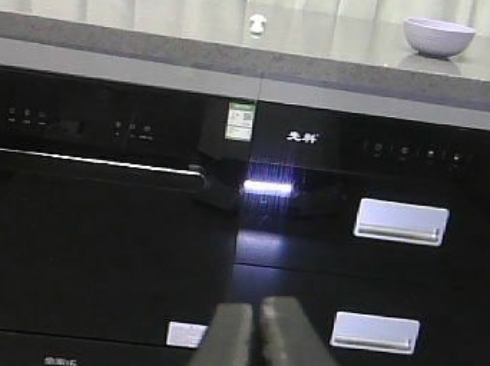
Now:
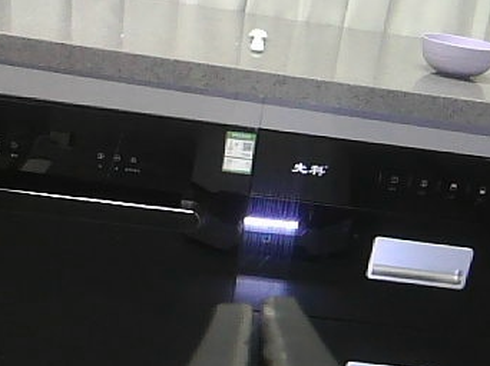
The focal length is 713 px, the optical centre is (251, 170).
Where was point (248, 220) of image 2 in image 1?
[248, 184]
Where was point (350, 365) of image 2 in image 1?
[339, 315]
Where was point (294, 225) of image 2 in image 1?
[288, 187]
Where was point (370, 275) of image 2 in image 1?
[356, 233]
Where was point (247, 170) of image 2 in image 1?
[247, 138]
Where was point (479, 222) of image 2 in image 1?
[454, 185]
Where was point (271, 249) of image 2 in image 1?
[268, 209]
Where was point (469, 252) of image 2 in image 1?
[445, 212]
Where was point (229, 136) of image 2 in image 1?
[232, 107]
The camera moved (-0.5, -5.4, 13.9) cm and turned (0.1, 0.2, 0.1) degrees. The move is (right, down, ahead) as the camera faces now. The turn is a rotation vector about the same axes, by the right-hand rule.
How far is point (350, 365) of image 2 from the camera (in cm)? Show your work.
In image 1: (339, 315)
Lens distortion: small
With the camera's turn undone = (339, 315) rotated by (-0.1, -0.2, -0.1) degrees = (337, 316)
Parallax in y = 316 - 365 = -49 px
Pixels from centre = 316 - 170 = 146 px
Depth = (focal length * move down - pixels from centre * move ahead) / parallax = (713 * (-5.4) - 146 * 13.9) / (-49) = (-3850.2 - 2029.4) / (-49) = -5879.6 / (-49) = 120.0 cm
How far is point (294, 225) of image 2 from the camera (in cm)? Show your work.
In image 1: (288, 187)
Lens distortion: small
With the camera's turn undone = (288, 187) rotated by (-0.1, -0.2, -0.1) degrees = (286, 188)
Parallax in y = 188 - 225 = -37 px
Pixels from centre = 188 - 170 = 18 px
Depth = (focal length * move down - pixels from centre * move ahead) / parallax = (713 * (-5.4) - 18 * 13.9) / (-37) = (-3850.2 - 250.2) / (-37) = -4100.4 / (-37) = 110.8 cm
